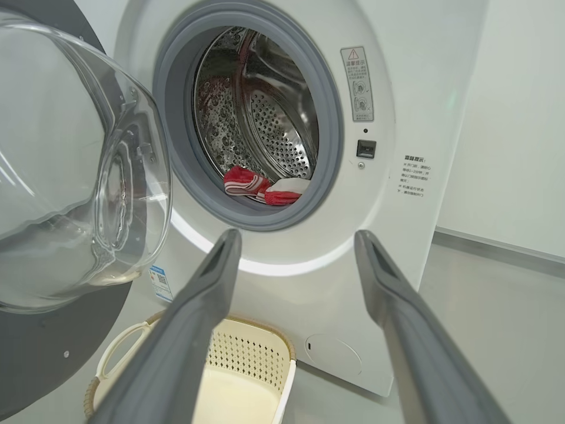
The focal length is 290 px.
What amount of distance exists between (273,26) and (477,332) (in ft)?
2.347

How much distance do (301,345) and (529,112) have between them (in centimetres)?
70.9

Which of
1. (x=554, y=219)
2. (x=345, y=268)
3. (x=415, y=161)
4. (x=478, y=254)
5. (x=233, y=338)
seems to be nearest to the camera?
(x=415, y=161)

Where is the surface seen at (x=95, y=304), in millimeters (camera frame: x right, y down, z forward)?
(-213, 105, 329)

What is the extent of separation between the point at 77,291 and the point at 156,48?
330 mm

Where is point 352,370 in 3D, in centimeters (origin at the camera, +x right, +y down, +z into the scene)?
(11.8, 26.6, 48.6)

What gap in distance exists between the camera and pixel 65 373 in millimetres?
279

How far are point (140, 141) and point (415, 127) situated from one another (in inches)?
11.13

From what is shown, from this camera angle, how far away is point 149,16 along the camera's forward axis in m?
0.378

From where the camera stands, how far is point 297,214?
408 mm

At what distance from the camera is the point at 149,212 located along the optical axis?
0.313 metres

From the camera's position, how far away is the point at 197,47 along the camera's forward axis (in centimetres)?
41.1

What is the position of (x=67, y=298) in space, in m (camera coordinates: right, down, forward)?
(-0.200, 0.080, 0.268)

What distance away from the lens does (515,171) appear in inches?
27.65

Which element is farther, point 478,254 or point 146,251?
point 478,254

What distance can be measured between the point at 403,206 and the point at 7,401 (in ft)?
1.280

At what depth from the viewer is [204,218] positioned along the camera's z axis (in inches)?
20.12

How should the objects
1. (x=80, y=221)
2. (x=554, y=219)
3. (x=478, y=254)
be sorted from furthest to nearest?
(x=478, y=254)
(x=554, y=219)
(x=80, y=221)

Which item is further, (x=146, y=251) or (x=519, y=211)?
(x=519, y=211)

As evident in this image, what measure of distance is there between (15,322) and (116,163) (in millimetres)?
155

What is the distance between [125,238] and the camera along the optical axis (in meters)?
0.275

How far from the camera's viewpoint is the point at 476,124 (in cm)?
69.8

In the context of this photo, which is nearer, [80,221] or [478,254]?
[80,221]
